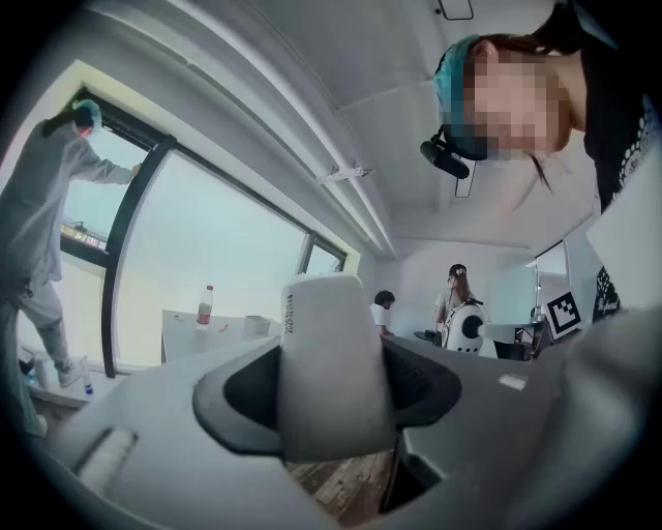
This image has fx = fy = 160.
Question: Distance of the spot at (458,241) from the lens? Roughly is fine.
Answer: Maybe 271 centimetres.

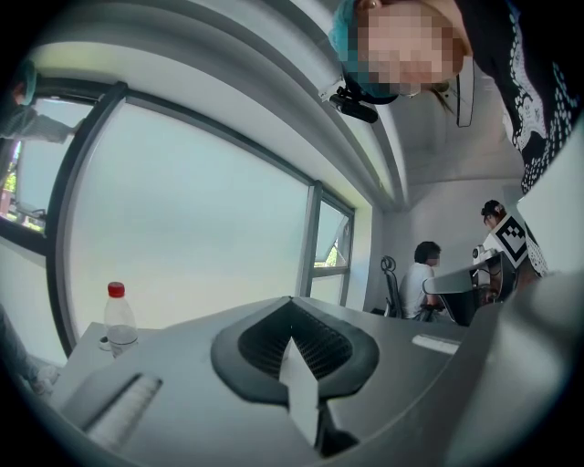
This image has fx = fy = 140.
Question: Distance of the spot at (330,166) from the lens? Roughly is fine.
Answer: Maybe 104 centimetres.

